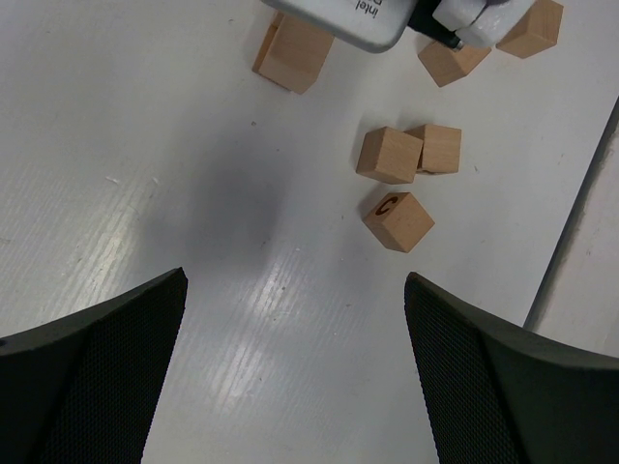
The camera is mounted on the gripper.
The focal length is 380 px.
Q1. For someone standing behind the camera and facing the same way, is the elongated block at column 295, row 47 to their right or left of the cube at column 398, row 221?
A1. Left.

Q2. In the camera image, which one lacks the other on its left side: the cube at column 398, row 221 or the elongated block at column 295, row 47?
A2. The elongated block.

